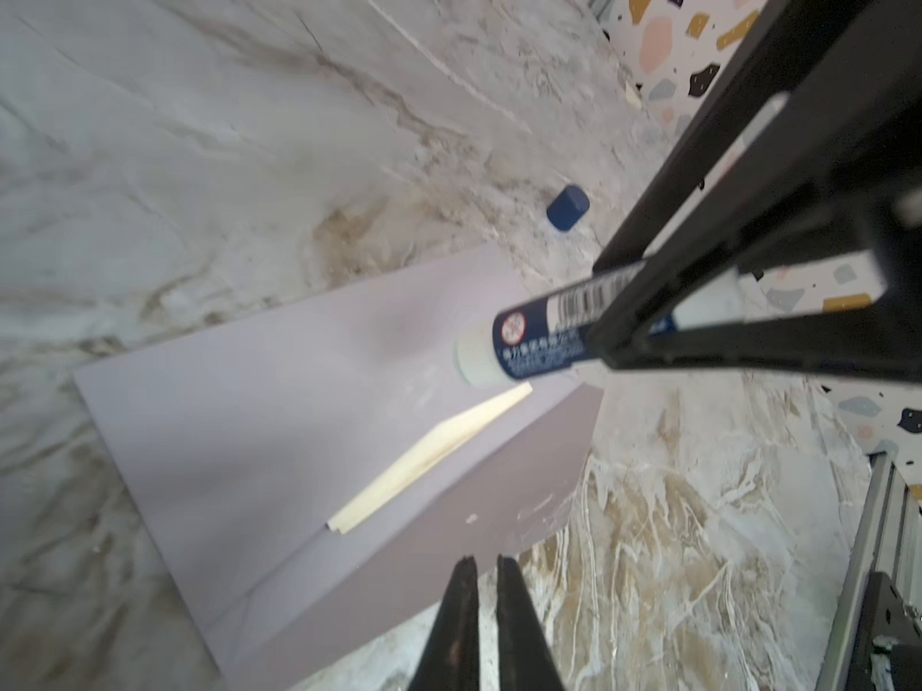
If the image were rotated 180 degrees, which side would the pale lavender envelope be on, left or right?
Answer: right
Picture a shutter sliding down over the image from the top. Which gets covered first: the small dark blue cap at (x=568, y=207) or the pale lavender envelope?
Answer: the small dark blue cap
If we keep only the pixel columns to the right of the pale lavender envelope's center, is the small dark blue cap at (x=568, y=207)'s center kept?
Answer: yes
Which of the pale lavender envelope or the small dark blue cap at (x=568, y=207) could the wrist camera touch with a shorter straight move?
Answer: the pale lavender envelope
If y coordinates were measured upward from the bottom edge of the photo, which of the small dark blue cap at (x=568, y=207) or the pale lavender envelope would have the smaller y?
Answer: the pale lavender envelope
